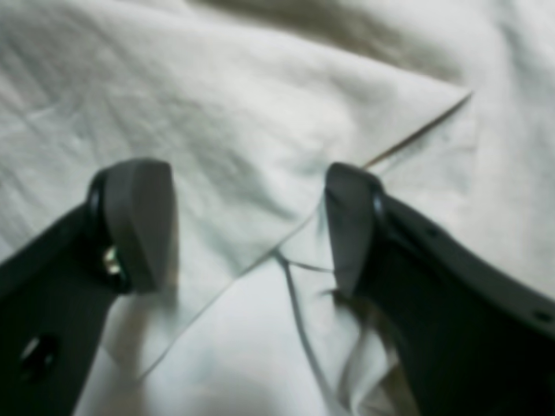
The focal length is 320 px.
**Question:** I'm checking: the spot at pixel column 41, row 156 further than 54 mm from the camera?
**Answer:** Yes.

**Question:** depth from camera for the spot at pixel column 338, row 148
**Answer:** 115 mm.

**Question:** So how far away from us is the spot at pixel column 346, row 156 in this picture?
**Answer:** 116 mm.

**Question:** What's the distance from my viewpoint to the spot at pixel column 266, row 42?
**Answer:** 115 mm.

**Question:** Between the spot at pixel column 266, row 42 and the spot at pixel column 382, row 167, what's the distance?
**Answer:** 61 mm.

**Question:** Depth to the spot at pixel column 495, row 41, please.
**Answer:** 130 mm.

